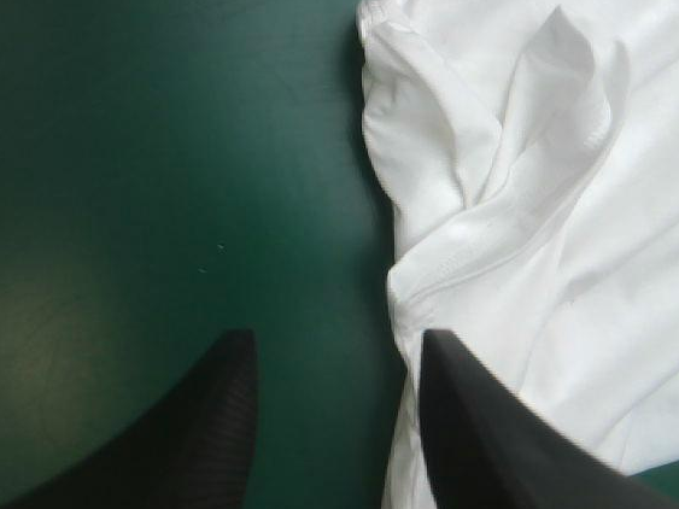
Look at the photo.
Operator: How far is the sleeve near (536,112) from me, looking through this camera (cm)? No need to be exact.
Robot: 26 centimeters
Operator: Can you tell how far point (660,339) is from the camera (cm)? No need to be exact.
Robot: 29 centimeters
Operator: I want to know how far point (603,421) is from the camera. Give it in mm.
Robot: 287 millimeters
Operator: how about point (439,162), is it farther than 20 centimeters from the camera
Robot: yes
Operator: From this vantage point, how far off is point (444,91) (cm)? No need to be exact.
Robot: 23 centimeters
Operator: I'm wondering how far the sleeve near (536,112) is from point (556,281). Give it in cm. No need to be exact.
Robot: 8 centimeters
